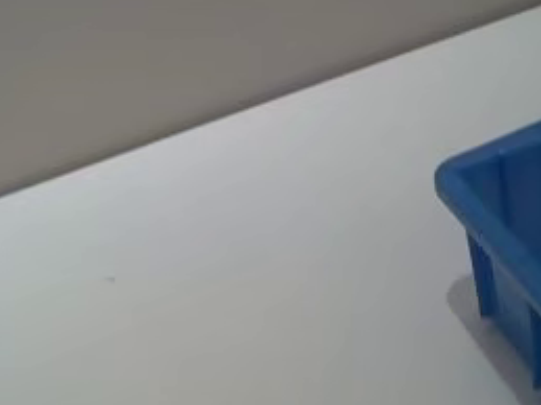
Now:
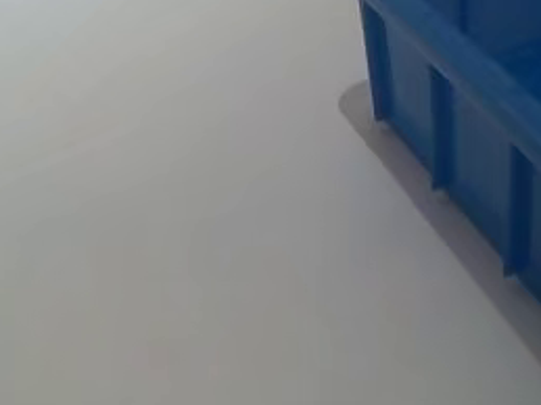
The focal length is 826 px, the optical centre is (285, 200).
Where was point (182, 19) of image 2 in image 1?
[304, 207]
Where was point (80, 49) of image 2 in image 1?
[216, 235]
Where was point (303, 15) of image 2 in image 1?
[412, 204]
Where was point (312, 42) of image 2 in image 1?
[421, 232]
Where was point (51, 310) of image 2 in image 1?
out of view
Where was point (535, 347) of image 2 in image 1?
out of view
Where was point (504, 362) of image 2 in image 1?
out of view
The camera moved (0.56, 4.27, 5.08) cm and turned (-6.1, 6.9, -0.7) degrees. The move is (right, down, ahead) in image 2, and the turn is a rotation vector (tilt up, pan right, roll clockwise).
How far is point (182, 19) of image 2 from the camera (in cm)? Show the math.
Match in image 1: (304, 207)
Lens distortion: small
Corrected for the turn = (304, 207) rotated by (6.1, -6.9, 0.7) degrees = (204, 118)
Parallax in y = 118 - 19 = 99 px
Pixels from centre = 118 - 200 = -82 px
Depth = (focal length * move down - pixels from centre * move ahead) / parallax = (826 * 4.27 - (-82) * 5.08) / 99 = (3527.02 - (-416.56)) / 99 = 3943.58 / 99 = 39.8 cm
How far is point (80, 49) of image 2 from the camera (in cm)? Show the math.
Match in image 1: (216, 235)
Lens distortion: small
Corrected for the turn = (216, 235) rotated by (6.1, -6.9, 0.7) degrees = (114, 145)
Parallax in y = 145 - 49 = 96 px
Pixels from centre = 145 - 200 = -55 px
Depth = (focal length * move down - pixels from centre * move ahead) / parallax = (826 * 4.27 - (-55) * 5.08) / 96 = (3527.02 - (-279.4)) / 96 = 3806.42 / 96 = 39.7 cm
